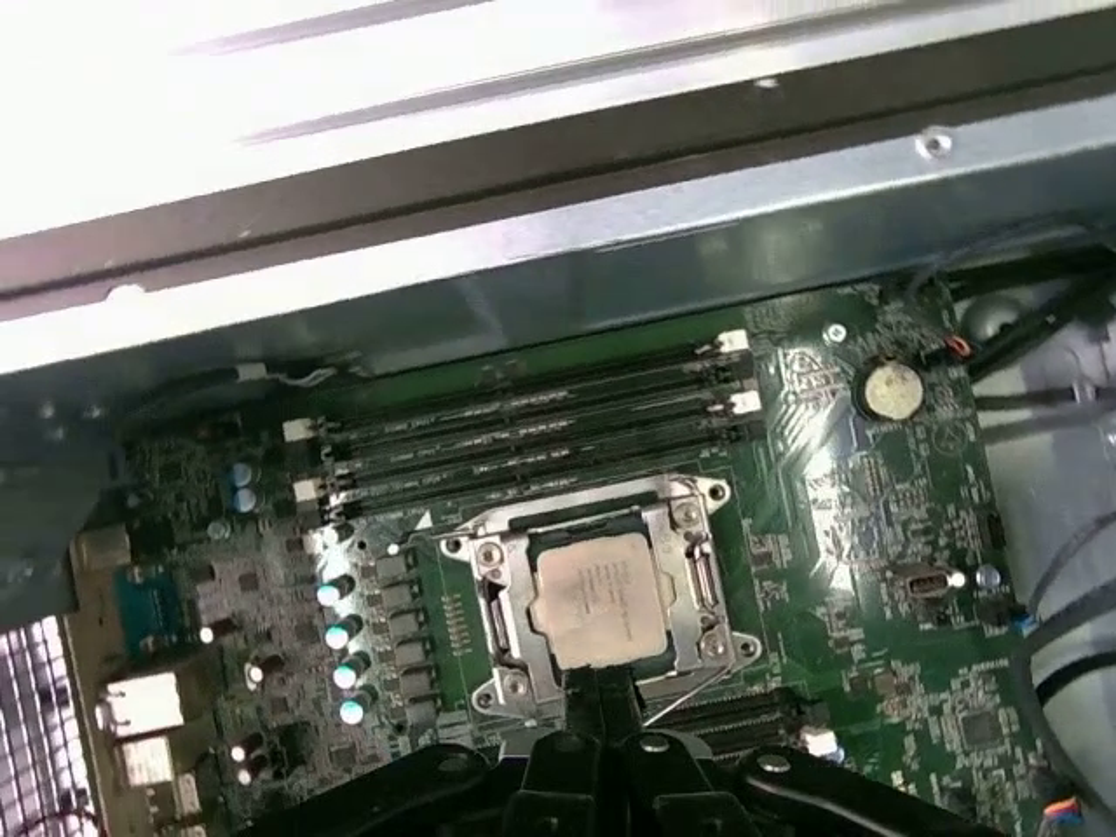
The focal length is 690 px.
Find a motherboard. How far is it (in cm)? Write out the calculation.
Location: (734, 504)
Opposite edges: (106, 690), (1005, 549)
Span in pixels = sqrt((1005 - 106)**2 + (690 - 549)**2) = 910 px
Real span ~ 30.1 cm
Distance = focal length * real span / span in pixels = 690 * 30.1 / 910 = 22.8 cm
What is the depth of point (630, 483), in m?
0.24
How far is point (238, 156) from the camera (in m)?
0.27
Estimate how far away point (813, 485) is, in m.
0.24
